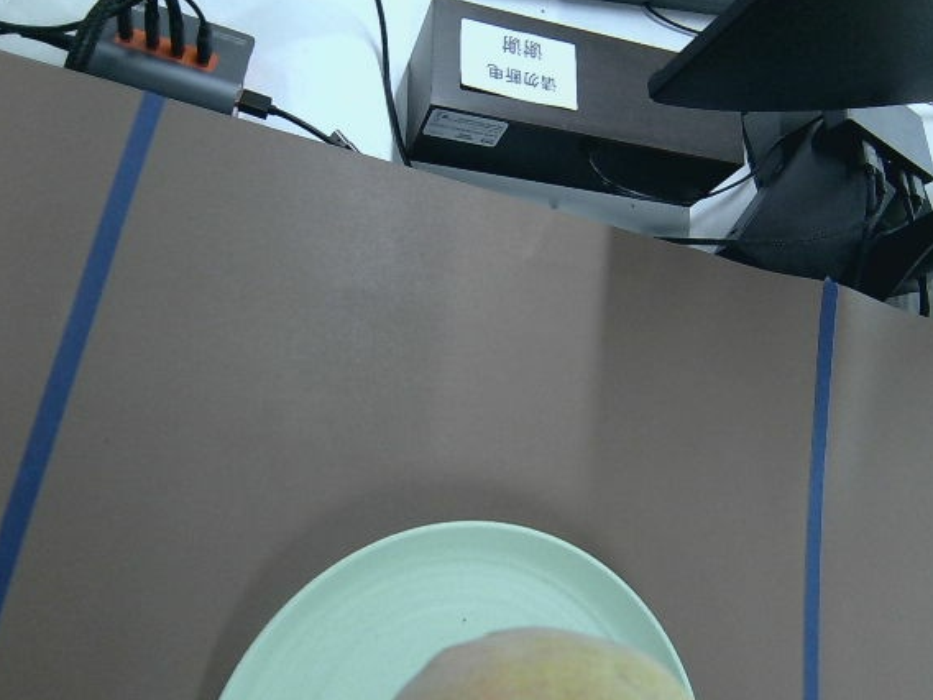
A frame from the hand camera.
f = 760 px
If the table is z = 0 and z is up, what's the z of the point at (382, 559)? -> It's 0.023 metres up.
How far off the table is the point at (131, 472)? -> Its height is 0.000 metres.
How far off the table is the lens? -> It's 0.364 metres up.
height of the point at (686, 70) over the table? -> Its height is 0.073 metres.
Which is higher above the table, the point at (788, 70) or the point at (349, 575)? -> It's the point at (788, 70).
